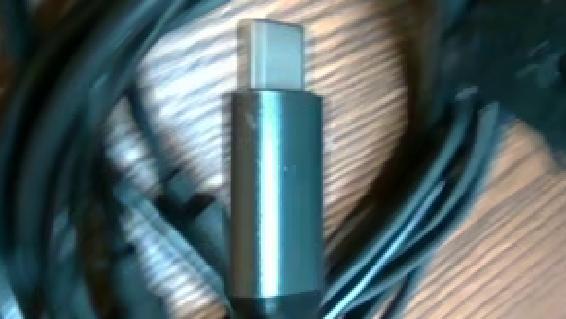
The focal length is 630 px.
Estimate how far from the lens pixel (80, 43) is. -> 9.2 centimeters, roughly.
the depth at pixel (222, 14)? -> Its depth is about 10.8 centimeters.
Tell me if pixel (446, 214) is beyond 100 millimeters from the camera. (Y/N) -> Y
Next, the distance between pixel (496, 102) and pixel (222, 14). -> Around 4.9 centimeters.
